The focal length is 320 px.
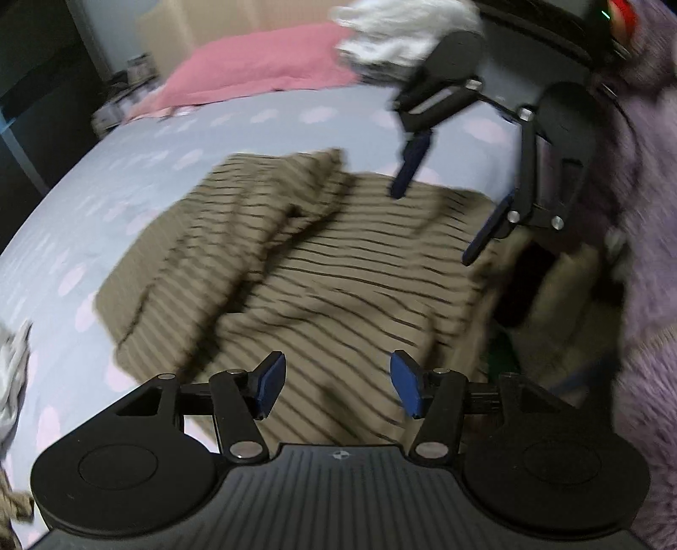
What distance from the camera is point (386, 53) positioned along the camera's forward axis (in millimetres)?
459

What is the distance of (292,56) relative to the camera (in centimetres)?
64.7

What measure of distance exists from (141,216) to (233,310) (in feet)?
1.111

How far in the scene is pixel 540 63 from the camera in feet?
0.403

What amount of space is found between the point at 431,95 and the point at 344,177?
13.3cm

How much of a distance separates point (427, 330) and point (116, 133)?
1588 mm

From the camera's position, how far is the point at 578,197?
0.450 feet

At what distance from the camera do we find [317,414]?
0.188 metres

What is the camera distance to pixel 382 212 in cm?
28.9

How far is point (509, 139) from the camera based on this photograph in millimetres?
360

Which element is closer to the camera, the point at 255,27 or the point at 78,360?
the point at 78,360

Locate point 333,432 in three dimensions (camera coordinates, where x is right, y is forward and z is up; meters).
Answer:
(-0.005, 0.180, -0.093)

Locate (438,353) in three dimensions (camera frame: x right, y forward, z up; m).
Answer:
(0.067, 0.207, -0.049)

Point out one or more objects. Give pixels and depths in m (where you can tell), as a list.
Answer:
- pink pillow (262,68): 0.676 m
- purple fleece sleeve (647,211)

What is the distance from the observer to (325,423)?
0.602ft

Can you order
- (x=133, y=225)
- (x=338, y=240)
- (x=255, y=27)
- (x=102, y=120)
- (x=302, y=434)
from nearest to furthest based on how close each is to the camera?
(x=302, y=434) → (x=338, y=240) → (x=133, y=225) → (x=255, y=27) → (x=102, y=120)

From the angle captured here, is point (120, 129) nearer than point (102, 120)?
Yes

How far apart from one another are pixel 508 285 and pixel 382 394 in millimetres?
131
